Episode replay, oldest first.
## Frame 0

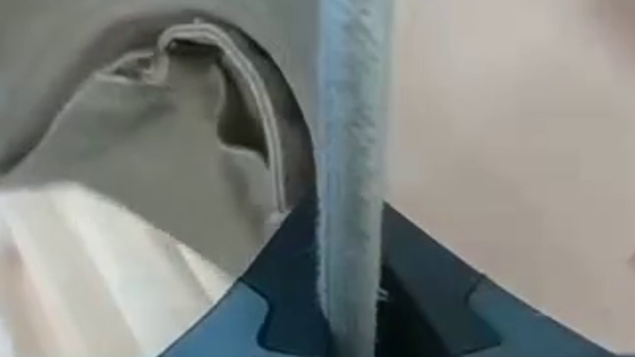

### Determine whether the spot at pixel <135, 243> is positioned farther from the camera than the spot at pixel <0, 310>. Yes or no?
no

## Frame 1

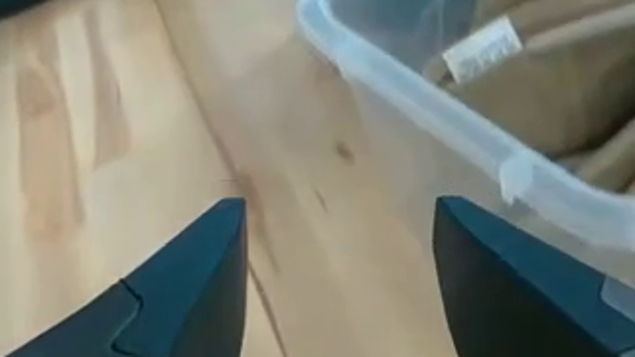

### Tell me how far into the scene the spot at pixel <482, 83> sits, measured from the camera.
9.7 inches.

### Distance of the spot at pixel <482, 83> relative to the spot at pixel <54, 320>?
About 11.1 inches apart.

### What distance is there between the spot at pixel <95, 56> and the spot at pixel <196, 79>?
Around 4.7 inches, point to point.

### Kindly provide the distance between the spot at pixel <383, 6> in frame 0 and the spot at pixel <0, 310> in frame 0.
approx 14.0 inches

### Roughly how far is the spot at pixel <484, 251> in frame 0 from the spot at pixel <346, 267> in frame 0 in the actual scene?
Somewhere around 6.1 inches.

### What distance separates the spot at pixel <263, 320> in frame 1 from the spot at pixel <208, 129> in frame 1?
Somewhere around 6.5 inches.

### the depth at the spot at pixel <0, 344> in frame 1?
Maybe 14.8 inches.

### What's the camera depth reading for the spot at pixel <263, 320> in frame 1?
Close to 13.8 inches.

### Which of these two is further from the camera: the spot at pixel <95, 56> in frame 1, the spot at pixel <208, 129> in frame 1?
The spot at pixel <95, 56> in frame 1.

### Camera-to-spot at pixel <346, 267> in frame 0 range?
That's 2.9 inches.

